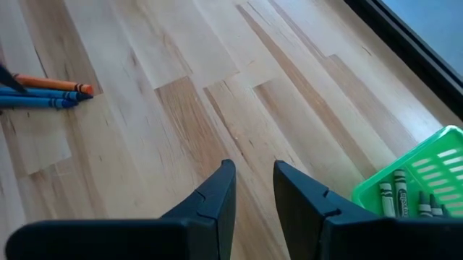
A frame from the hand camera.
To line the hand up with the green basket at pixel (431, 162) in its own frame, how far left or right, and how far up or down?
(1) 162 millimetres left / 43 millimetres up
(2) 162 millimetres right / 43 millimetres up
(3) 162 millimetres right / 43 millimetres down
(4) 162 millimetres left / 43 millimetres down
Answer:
3
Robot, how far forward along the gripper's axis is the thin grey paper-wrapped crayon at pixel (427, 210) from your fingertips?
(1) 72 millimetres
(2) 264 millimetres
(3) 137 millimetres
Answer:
1
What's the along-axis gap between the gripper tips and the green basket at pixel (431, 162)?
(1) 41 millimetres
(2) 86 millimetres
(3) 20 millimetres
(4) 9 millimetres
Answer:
2
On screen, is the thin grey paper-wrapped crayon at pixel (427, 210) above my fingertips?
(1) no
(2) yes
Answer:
1
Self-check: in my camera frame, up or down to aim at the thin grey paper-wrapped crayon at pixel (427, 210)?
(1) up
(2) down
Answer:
2
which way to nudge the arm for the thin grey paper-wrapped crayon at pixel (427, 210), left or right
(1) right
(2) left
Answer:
1
